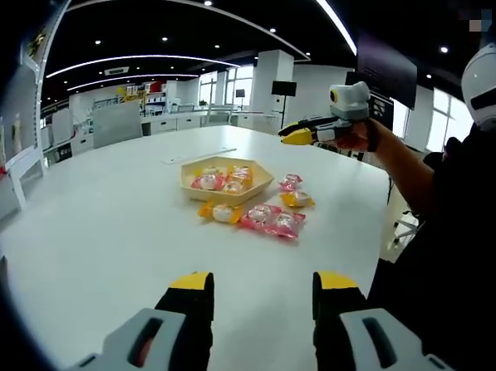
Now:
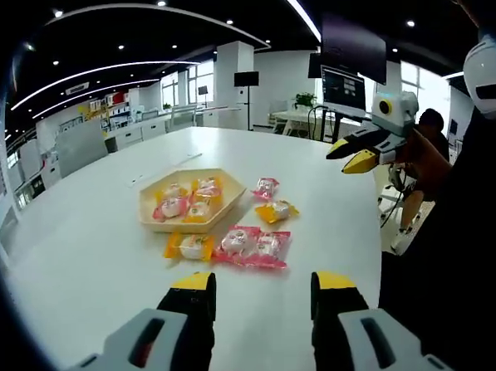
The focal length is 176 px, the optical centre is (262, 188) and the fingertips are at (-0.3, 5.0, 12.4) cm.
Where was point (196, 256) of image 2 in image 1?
[225, 219]
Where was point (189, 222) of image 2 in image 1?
[224, 193]
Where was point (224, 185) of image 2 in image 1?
[255, 174]
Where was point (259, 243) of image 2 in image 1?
[279, 216]
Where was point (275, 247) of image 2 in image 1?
[292, 221]
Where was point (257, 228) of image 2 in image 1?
[279, 208]
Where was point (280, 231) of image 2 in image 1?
[298, 213]
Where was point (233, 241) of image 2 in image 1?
[258, 212]
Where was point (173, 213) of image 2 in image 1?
[209, 187]
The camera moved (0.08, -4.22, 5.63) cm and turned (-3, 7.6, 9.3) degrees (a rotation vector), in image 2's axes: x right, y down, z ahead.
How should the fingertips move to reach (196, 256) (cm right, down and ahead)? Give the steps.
Same point in image 1: (225, 219)
Lens distortion: too large to triangulate
Depth ≈ 20.3 cm
Right of the camera ≈ -8.6 cm
Down from the camera ≈ 8.9 cm
Offset = (right, down, depth) - fingertips = (-8.6, 8.9, 20.3) - (-0.3, 5.0, 12.4) = (-8.3, 3.9, 7.9) cm
Would closing now pinch that exact spot? no
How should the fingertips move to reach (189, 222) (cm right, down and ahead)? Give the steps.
Same point in image 1: (224, 193)
Lens distortion: small
Without the rotation = (224, 193) rotated by (3, -7.6, -9.3) degrees = (199, 192)
Disparity in y = 192 - 222 = -30 px
Pixels from centre = 192 - 188 = 4 px
Depth = (focal length · move down - pixels from centre · move ahead) / disparity = (176 · (-4.22) - 4 · 5.63) / (-30) = (-742.72 - 22.52) / (-30) = -765.24 / (-30) = 25.5 cm
Right of the camera ≈ -11.5 cm
Down from the camera ≈ 5.3 cm
Offset = (right, down, depth) - fingertips = (-11.5, 5.3, 25.5) - (-0.3, 5.0, 12.4) = (-11.2, 0.3, 13.1) cm
Would closing now pinch that exact spot? no
